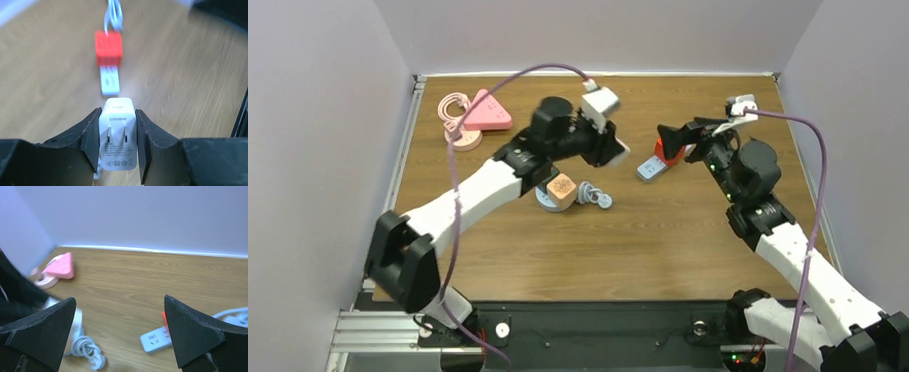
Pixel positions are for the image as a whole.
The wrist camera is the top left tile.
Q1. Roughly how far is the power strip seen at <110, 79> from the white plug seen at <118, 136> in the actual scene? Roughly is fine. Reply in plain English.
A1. 27 cm or so.

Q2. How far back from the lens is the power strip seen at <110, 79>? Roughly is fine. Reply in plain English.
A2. Estimated at 38 cm.

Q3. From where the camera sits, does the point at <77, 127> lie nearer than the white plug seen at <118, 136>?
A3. yes

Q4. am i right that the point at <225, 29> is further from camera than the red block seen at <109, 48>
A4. yes

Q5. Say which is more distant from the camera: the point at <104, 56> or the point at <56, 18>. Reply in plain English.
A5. Farther: the point at <56, 18>

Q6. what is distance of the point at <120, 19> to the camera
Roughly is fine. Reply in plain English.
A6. Approximately 46 cm.

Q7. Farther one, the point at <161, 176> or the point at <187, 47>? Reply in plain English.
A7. The point at <187, 47> is the farther one.

